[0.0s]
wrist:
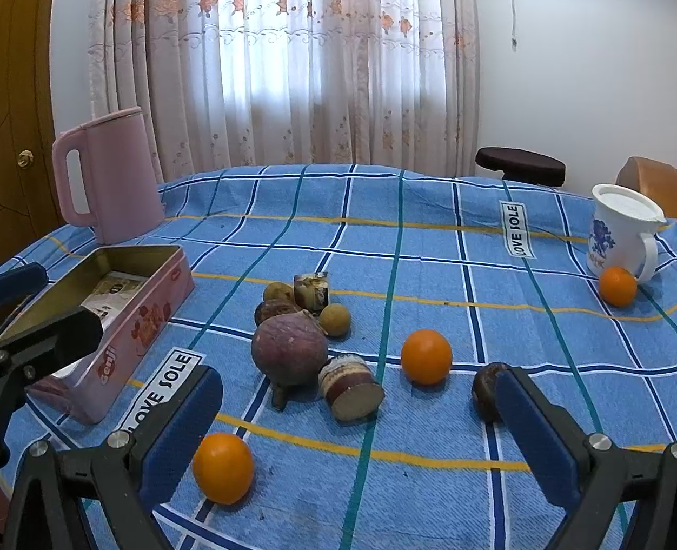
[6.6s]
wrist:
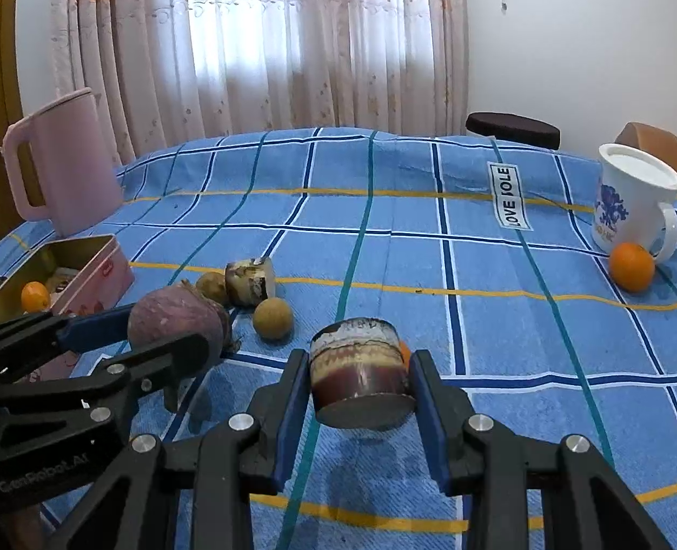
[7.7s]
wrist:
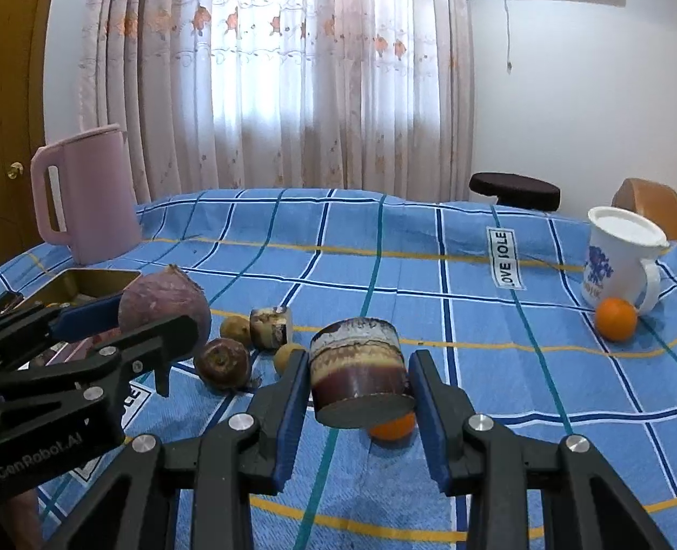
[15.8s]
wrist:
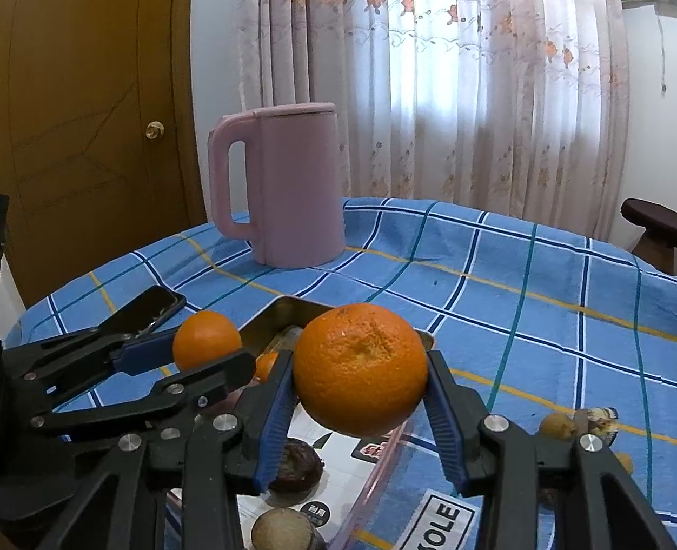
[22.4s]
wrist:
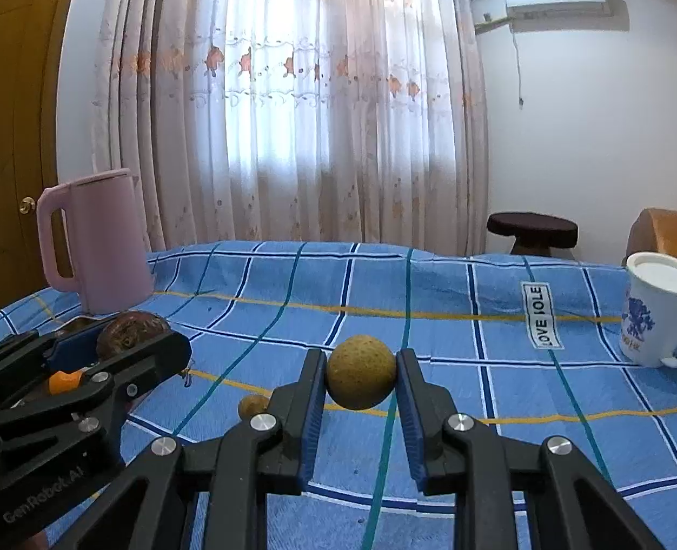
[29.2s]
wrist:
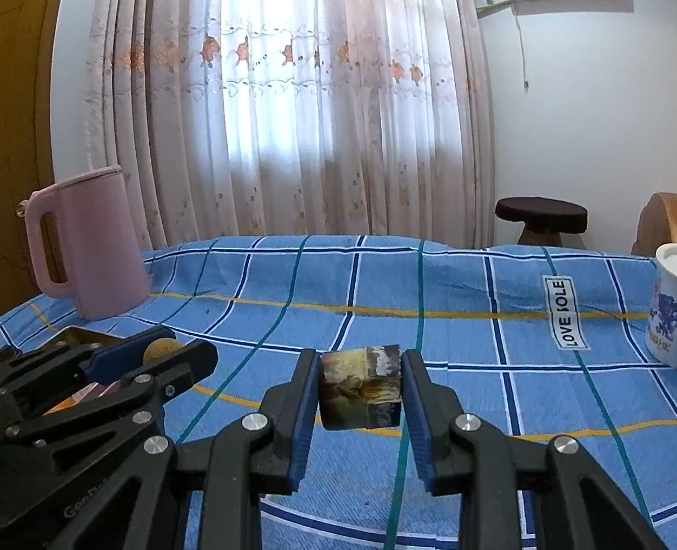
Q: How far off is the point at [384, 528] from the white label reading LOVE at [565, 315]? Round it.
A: That's roughly 0.27 meters.
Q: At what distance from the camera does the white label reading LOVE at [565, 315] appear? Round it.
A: That's 0.29 meters.
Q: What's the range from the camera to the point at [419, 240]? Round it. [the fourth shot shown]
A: That's 0.45 meters.
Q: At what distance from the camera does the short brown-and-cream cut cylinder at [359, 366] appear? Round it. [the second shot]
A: I'd estimate 0.10 meters.
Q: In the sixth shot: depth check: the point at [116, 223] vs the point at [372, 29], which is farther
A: The more distant is the point at [372, 29].
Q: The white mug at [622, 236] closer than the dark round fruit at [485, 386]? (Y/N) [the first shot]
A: N
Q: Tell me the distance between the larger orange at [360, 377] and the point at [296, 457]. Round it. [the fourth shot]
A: Approximately 0.12 meters.
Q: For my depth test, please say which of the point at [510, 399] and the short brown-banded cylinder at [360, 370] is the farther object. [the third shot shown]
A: I'd go with the point at [510, 399].
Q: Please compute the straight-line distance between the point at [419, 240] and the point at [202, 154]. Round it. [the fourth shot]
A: Around 0.84 meters, point to point.
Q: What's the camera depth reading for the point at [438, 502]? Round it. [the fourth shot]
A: It's about 0.16 meters away.
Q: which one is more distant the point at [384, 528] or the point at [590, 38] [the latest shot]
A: The point at [590, 38].
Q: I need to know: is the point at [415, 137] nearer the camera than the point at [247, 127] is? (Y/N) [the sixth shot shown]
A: N
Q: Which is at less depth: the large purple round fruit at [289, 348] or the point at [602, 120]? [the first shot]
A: The large purple round fruit at [289, 348] is the nearer one.
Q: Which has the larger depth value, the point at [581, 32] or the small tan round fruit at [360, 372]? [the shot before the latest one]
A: The point at [581, 32] lies farther out.
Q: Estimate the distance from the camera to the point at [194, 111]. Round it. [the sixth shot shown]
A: 0.99 meters or so.
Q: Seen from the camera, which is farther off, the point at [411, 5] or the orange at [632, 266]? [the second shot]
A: Farther: the point at [411, 5]
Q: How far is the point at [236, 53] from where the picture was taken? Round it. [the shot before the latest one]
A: 1.02 meters, roughly.
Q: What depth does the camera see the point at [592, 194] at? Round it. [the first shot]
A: Its depth is about 0.29 meters.
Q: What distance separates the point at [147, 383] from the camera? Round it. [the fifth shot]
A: That's 0.11 meters.
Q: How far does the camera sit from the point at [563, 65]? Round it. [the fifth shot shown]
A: Maybe 1.60 meters.
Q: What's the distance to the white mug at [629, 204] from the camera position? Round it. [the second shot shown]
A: Looks like 0.21 meters.
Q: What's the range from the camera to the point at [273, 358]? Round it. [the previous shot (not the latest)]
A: The point at [273, 358] sits about 0.32 meters away.
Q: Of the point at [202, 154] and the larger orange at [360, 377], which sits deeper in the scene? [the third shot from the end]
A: Looks like the point at [202, 154].
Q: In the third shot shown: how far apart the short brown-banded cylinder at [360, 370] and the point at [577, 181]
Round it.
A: Estimated: 2.51 meters.
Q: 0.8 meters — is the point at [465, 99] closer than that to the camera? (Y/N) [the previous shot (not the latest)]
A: N
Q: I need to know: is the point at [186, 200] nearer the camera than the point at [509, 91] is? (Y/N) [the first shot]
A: Y
